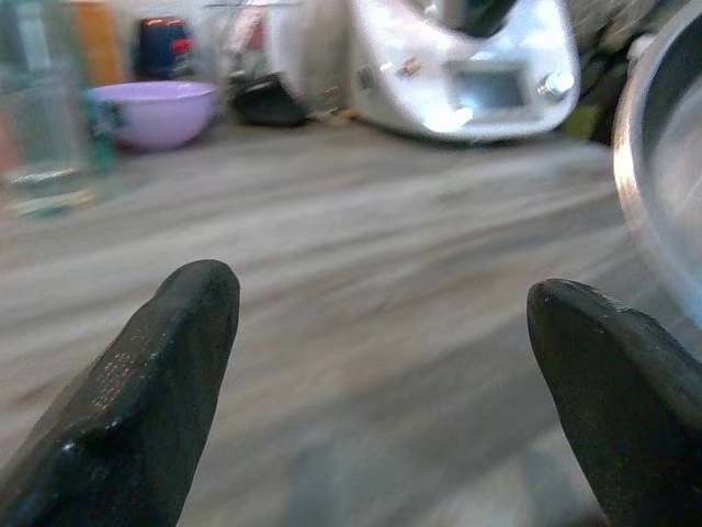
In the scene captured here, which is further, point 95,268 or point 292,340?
point 95,268

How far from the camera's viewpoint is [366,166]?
0.445 metres

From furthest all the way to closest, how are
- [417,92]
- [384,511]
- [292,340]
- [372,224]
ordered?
[417,92], [372,224], [292,340], [384,511]

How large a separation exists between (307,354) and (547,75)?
1.654 ft

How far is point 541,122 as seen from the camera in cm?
52.5

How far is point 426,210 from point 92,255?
0.766ft

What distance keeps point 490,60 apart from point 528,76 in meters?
0.051

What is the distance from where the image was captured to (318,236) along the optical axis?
305 millimetres

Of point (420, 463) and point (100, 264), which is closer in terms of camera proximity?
point (420, 463)

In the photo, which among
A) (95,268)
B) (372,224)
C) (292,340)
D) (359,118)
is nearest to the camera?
(292,340)

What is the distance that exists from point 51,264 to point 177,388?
25.3cm

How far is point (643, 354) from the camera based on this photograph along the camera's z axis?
67 millimetres

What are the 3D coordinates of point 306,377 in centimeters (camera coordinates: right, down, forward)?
(-2.0, 4.8, 18.7)

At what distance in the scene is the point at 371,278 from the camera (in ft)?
0.843

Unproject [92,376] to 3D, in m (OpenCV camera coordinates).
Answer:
(-0.036, 0.015, 0.061)

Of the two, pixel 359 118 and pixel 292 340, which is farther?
pixel 359 118

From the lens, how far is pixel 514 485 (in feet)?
0.480

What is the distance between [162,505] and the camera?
6.7 centimetres

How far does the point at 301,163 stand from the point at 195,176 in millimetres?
103

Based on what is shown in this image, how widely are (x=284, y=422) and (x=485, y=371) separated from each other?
0.285ft

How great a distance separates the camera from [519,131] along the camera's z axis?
1.692 feet

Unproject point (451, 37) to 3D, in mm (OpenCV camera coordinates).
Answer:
(112, -261, 516)

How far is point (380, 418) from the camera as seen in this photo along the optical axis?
16.9 cm
